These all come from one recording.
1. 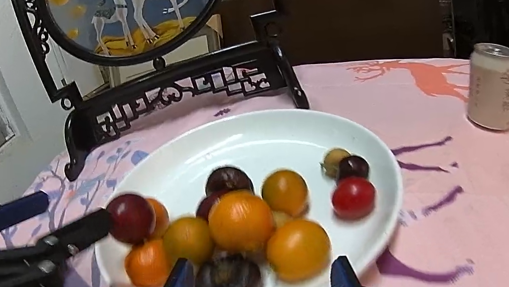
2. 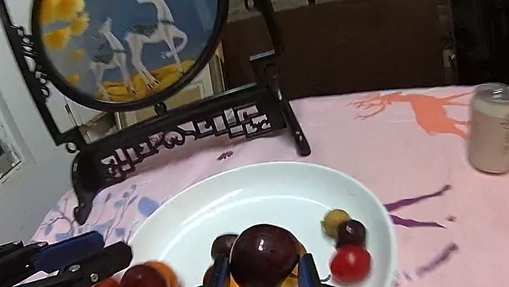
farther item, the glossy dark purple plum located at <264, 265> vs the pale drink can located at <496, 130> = the pale drink can
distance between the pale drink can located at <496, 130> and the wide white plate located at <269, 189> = 262mm
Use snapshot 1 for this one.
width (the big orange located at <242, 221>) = 42mm
